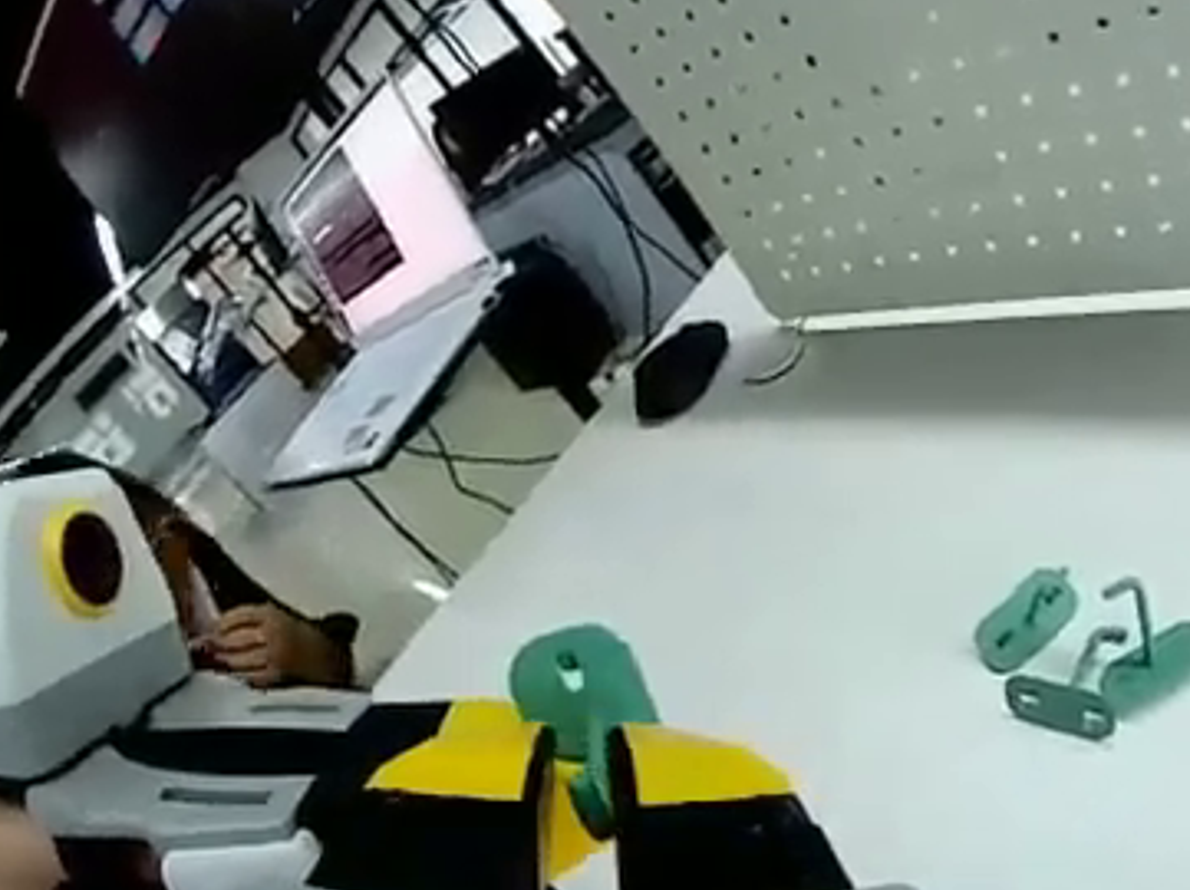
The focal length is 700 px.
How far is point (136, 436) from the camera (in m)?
4.87
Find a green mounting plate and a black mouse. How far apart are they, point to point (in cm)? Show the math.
Green mounting plate: pixel (1040, 608), depth ≈ 21.3 cm
Black mouse: pixel (674, 377), depth ≈ 53.7 cm
Gap in the image plane ≈ 13.7 cm
Depth gap = 53.7 − 21.3 = 32.4 cm
Total distance = √(gap in the image plane² + depth gap²) = √(13.7² + 32.4²) = 35.2 cm
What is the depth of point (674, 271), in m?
2.51
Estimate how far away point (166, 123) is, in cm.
64.8
